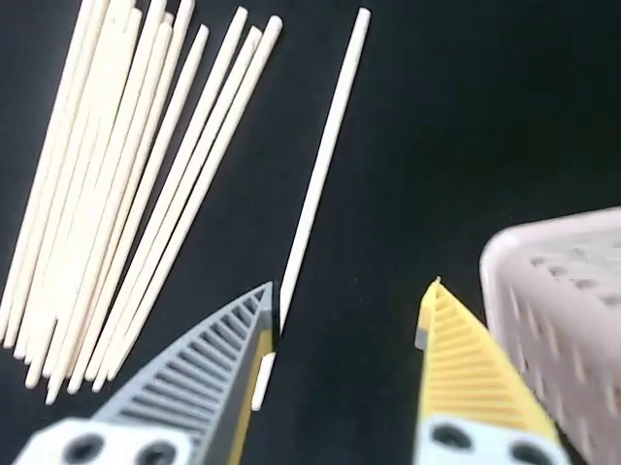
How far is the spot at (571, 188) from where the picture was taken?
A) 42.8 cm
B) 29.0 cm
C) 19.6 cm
C) 19.6 cm
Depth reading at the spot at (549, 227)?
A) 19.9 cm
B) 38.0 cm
A) 19.9 cm
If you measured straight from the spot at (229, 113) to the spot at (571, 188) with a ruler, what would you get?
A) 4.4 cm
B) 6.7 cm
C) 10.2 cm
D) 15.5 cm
D) 15.5 cm
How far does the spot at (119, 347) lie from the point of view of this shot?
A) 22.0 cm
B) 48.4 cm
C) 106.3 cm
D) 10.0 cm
A) 22.0 cm
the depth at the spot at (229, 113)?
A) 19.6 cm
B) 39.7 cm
A) 19.6 cm
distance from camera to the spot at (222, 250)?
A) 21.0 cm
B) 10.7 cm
A) 21.0 cm
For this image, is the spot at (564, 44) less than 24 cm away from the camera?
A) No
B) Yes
B) Yes
